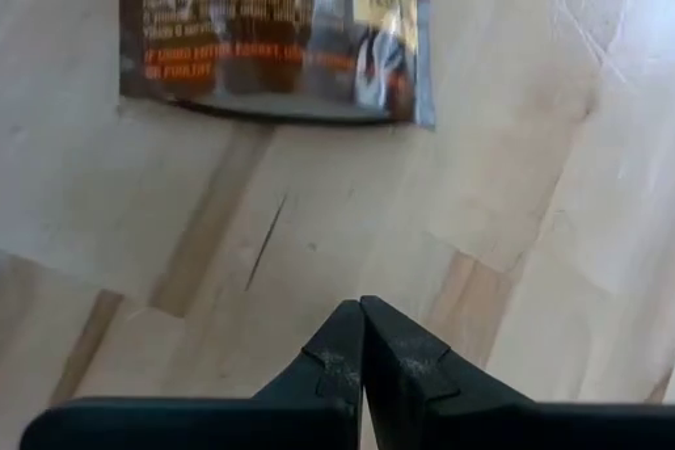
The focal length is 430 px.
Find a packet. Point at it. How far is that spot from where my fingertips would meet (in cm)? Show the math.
Where the fingertips would meet: at (355, 314), depth: about 11.0 cm
Packet: at (294, 59), depth: about 10.4 cm
Ahead = object depth - fingertip depth = 10.4 - 11.0 = -0.6 cm
Right of the fingertips: about -1.5 cm
Down from the fingertips: about -6.3 cm
Distance = sqrt(ahead^2 + right^2 + down^2) = sqrt((-0.6)^2 + (-1.5)^2 + (-6.3)^2) = 6.5 cm
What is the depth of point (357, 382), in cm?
6.4
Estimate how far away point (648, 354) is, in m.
0.160
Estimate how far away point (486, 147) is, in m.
0.128
